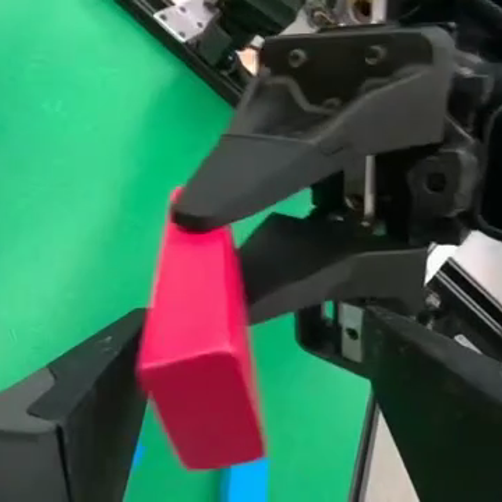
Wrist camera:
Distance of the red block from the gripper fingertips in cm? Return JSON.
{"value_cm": 3.8}
